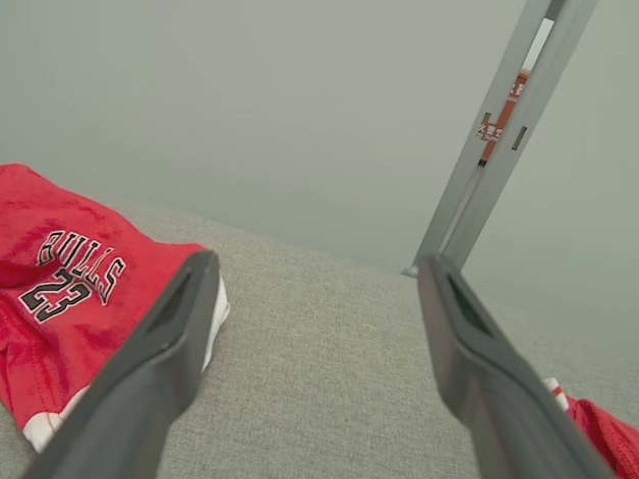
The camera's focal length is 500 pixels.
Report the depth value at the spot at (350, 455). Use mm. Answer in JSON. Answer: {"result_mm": 266}
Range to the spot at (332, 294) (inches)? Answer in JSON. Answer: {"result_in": 16.1}
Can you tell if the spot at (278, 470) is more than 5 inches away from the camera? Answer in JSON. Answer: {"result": true}
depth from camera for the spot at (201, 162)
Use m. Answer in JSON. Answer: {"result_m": 0.753}
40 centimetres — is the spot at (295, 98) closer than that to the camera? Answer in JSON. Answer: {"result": false}
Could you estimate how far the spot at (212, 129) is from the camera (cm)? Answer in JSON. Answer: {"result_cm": 73.2}
